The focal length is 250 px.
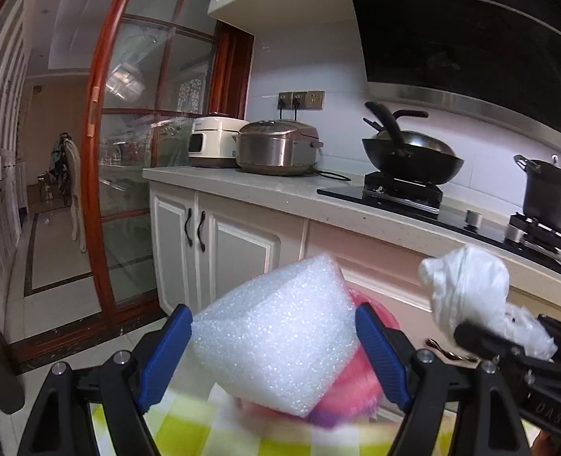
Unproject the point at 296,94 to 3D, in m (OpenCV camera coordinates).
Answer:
(0.079, -0.644, 1.062)

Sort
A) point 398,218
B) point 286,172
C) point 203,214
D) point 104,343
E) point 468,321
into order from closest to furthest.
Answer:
point 468,321
point 398,218
point 203,214
point 286,172
point 104,343

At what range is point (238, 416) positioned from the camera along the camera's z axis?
0.22m

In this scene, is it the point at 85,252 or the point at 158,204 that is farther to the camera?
the point at 85,252

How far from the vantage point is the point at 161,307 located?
1087 millimetres

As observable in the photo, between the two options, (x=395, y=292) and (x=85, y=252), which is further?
(x=85, y=252)

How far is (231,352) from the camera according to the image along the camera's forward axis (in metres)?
0.08

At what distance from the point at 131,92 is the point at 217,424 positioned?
1238 millimetres

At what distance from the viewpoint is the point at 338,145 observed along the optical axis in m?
1.00

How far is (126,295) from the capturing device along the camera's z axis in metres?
1.09

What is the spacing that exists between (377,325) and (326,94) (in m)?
1.11

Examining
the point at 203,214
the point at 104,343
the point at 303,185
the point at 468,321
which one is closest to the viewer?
the point at 468,321

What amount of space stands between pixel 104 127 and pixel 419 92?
1.26 m

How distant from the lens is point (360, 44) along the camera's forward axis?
2.706 feet

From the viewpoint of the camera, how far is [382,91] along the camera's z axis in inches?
30.60

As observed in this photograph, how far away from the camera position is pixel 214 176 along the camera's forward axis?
2.282ft

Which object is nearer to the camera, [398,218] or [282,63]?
[398,218]

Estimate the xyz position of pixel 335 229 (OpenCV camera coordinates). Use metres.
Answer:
(0.103, 0.002, 0.458)

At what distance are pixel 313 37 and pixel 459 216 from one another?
3.457 feet

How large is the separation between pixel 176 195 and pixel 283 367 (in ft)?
2.63

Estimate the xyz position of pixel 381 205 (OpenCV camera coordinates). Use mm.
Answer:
(198, -46, 455)

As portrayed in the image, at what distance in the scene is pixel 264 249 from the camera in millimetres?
584

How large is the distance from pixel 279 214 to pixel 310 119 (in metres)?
0.71
